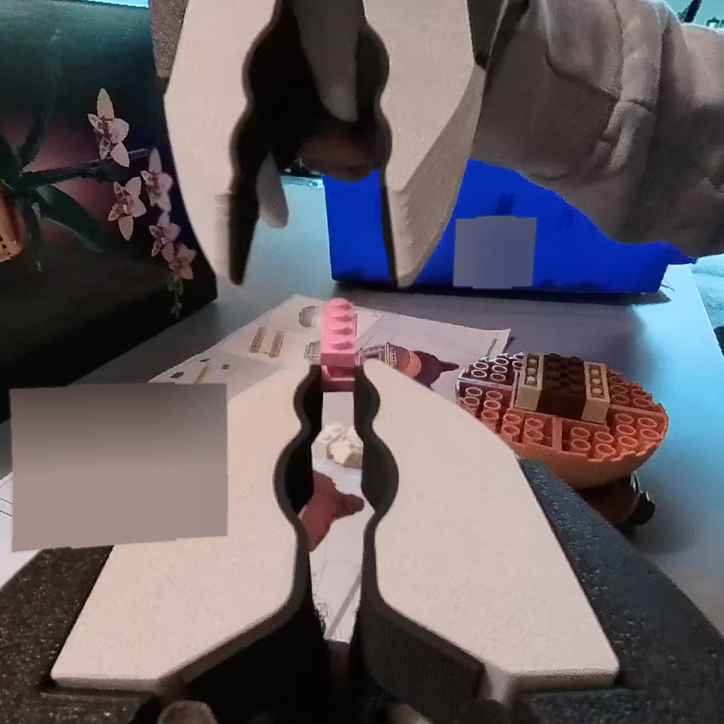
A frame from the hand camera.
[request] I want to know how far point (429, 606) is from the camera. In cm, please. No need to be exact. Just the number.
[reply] 7
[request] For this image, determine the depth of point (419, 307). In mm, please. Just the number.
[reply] 470
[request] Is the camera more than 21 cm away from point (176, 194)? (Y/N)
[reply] Y
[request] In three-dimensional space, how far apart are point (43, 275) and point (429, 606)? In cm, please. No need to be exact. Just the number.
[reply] 30
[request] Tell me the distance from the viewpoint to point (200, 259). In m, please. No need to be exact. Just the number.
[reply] 0.43
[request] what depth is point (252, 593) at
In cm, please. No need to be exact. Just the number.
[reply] 7
